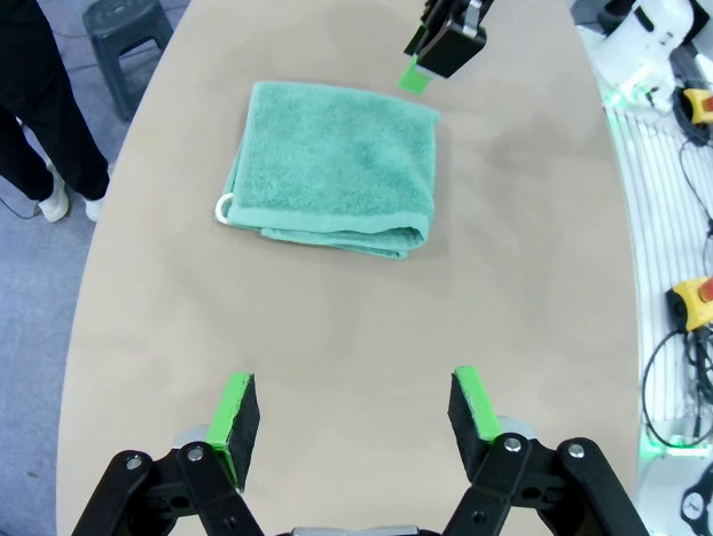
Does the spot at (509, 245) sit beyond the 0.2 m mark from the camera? Yes
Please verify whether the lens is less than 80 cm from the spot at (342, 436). Yes
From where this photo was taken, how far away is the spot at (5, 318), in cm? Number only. 112.9
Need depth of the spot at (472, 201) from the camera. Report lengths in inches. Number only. 16.5
